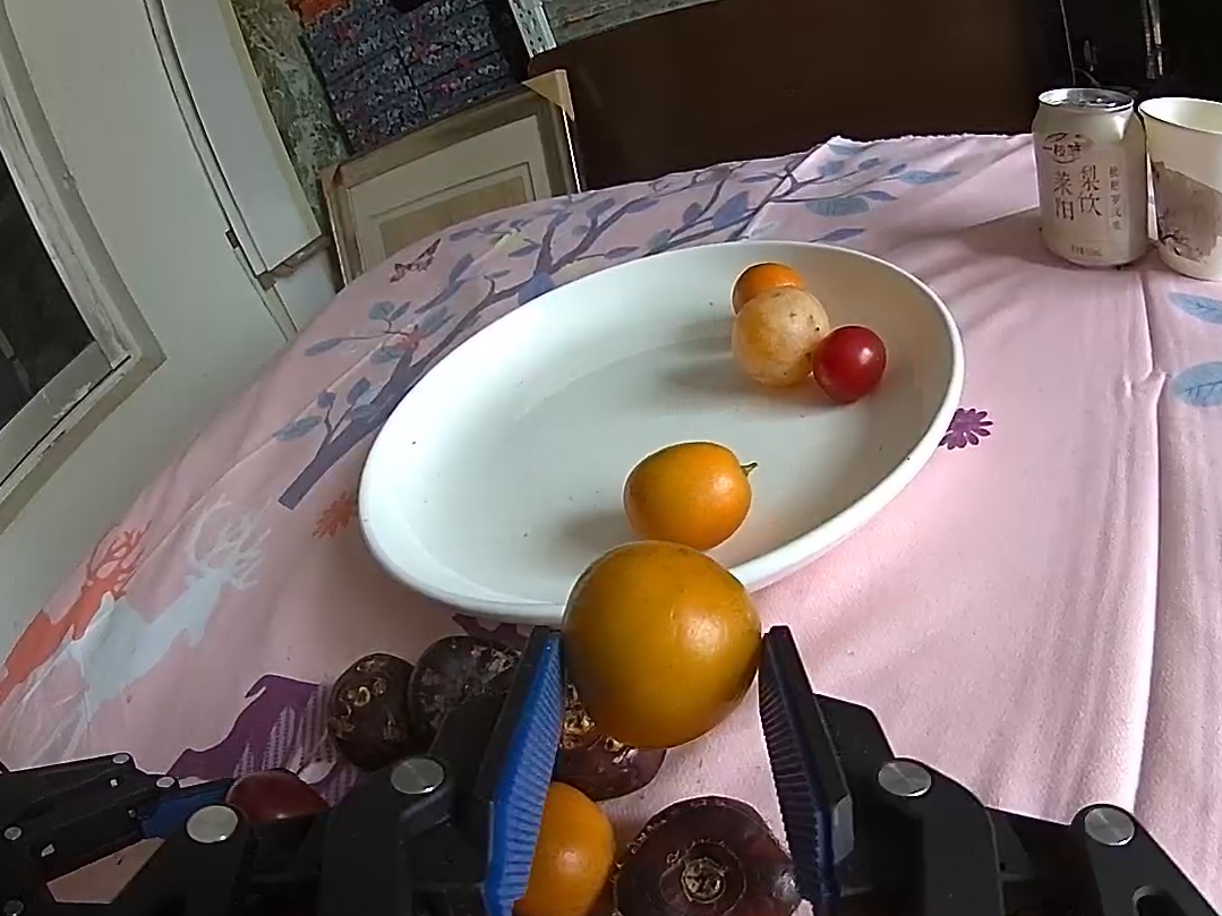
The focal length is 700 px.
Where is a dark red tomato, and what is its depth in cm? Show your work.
Pixel: (851, 360)
Endpoints: (823, 389), (877, 335)
Size in pixels = sqrt((877 - 823)**2 + (389 - 335)**2) = 76 px
Physical size ~ 3.1 cm
Distance = focal length * physical size / size in pixels = 700 * 3.1 / 76 = 28.6 cm
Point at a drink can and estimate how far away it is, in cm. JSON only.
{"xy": [1084, 135], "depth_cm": 27.2}
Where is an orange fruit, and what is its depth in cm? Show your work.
Pixel: (661, 631)
Endpoints: (661, 542), (661, 746)
Size in pixels = 746 - 542 = 204 px
Physical size ~ 3.6 cm
Distance = focal length * physical size / size in pixels = 700 * 3.6 / 204 = 12.4 cm
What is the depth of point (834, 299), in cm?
32.8
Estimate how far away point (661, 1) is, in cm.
103.6
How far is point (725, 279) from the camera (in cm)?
37.2
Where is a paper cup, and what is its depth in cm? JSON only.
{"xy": [1203, 145], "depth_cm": 22.7}
